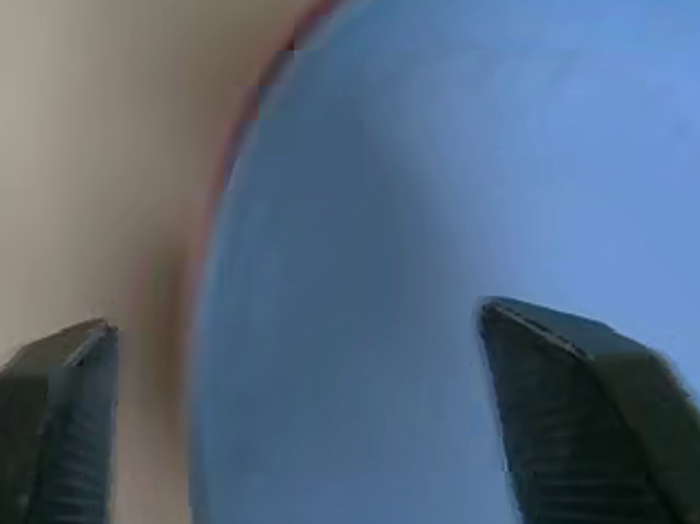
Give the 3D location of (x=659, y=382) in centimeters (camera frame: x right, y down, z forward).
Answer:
(2.6, 1.0, 7.8)

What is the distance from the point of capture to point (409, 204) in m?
0.17

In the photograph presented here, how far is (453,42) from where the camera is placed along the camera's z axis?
174mm

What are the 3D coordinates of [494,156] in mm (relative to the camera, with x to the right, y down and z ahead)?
(28, -21, 181)

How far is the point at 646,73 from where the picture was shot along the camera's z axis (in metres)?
0.20

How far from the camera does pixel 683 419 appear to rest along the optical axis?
74 millimetres

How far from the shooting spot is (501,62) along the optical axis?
7.13 inches

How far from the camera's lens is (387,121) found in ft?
0.54

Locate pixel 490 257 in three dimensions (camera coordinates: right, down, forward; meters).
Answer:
(0.027, -0.001, 0.176)

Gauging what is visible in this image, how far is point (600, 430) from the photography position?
77 mm

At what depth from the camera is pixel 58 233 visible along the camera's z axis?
143 mm

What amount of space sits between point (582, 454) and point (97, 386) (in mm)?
47

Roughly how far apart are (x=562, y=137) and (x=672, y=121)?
0.03 metres

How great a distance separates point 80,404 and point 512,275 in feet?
0.38

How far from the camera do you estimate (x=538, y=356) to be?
3.57 inches
